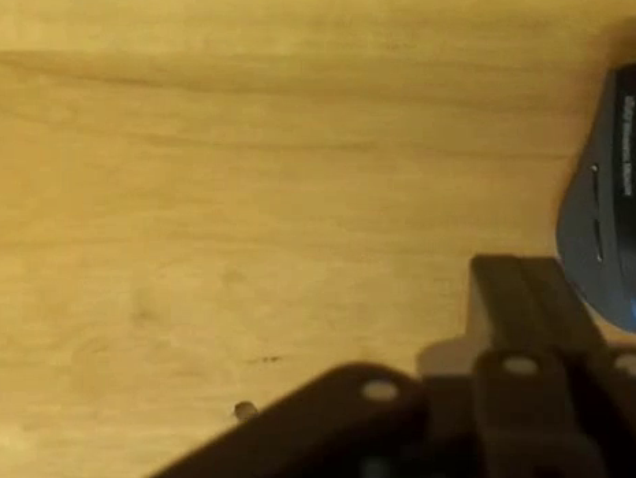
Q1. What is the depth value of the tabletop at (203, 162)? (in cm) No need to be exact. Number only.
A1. 34

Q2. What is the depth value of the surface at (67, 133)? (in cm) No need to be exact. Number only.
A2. 34

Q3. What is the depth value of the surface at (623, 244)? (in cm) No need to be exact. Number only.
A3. 31

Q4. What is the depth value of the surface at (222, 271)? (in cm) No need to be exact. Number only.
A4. 36

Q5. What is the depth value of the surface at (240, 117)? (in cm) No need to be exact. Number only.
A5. 33

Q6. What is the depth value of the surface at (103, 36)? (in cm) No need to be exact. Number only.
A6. 32

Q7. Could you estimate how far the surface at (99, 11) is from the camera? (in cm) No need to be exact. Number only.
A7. 32

